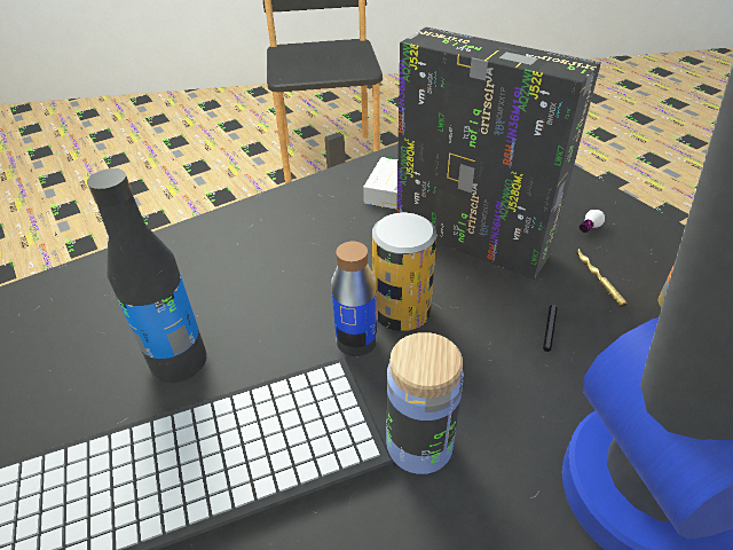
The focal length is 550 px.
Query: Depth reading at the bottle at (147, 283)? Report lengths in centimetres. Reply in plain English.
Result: It's roughly 48.9 cm from the lens.
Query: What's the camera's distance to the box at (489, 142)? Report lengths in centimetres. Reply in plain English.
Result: Somewhere near 60.6 cm.
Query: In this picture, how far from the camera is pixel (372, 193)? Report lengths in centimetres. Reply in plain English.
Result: Maybe 79.2 cm.
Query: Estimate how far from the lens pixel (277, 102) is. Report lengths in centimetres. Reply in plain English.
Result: 210.3 cm or so.
